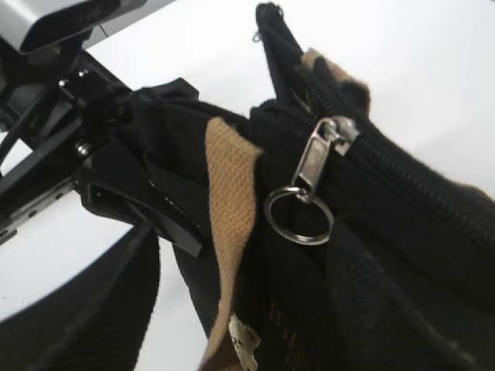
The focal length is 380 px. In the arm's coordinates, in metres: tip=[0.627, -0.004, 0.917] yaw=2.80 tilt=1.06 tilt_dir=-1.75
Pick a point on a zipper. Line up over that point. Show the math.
Zipper: at (317, 166)
Going straight down, the gripper lands at: (312, 348)
Gap right in the picture: about 0.026 m
Gap up in the picture: about 0.013 m
Picture right, in the arm's axes = (cos(yaw), sin(yaw)) = (cos(2.80), sin(2.80)) = (-0.942, 0.335)
Picture up, in the arm's axes = (-sin(yaw), cos(yaw)) = (-0.335, -0.942)
Move = gap right * picture right + gap up * picture up = 0.026 * (-0.942, 0.335) + 0.013 * (-0.335, -0.942) = (-0.029, -0.004) m
Goal = tip + move = (0.627, -0.004) + (-0.029, -0.004) = (0.598, -0.008) m
Distance to move = sqrt((-0.029)^2 + (-0.004)^2) = 0.029 m
Already lined up (within 0.02 m)? 0.029 >= 0.02, so no
